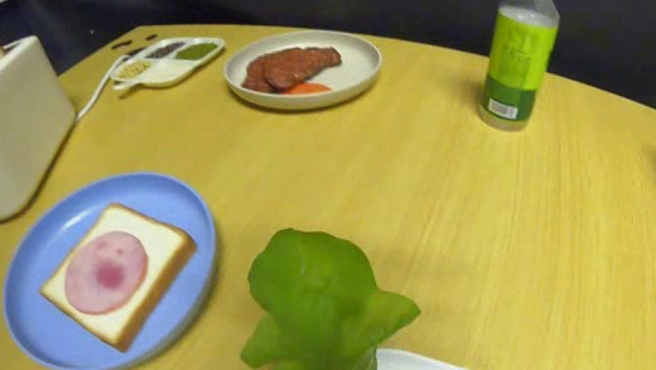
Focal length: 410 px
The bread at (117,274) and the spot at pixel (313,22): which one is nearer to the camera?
bread at (117,274)
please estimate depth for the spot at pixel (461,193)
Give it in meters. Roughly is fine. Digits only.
0.36
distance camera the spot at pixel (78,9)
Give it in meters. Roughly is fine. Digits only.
0.83
